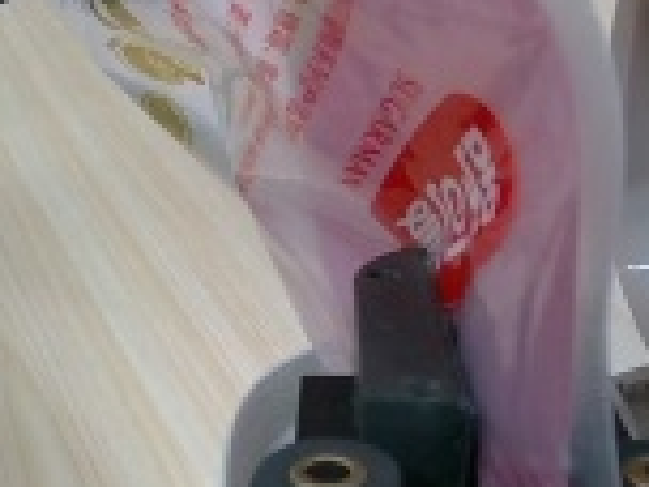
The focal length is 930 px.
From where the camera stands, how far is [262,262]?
369 mm

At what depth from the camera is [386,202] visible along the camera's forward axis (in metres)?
0.112

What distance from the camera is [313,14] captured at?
0.110 meters

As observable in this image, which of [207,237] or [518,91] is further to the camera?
[207,237]

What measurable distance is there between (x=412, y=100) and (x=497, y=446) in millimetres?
36

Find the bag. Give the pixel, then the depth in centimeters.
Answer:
(309,14), 11.1 centimeters

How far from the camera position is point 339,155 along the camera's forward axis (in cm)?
12.0

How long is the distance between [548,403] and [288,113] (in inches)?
2.77

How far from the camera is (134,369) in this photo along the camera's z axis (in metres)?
0.343

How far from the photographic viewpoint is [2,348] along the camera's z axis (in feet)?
1.213

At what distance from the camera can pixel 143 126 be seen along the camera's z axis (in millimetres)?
460

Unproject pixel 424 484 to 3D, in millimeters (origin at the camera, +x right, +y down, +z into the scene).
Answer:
(9, 21, 80)

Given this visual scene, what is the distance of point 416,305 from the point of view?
0.095 metres

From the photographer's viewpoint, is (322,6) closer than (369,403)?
No

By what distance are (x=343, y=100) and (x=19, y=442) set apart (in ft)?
0.856

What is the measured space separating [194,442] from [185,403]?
0.058 ft

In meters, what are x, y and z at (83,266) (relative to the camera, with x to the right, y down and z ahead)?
(-0.101, 0.010, 0.394)

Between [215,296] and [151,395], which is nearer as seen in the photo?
[151,395]
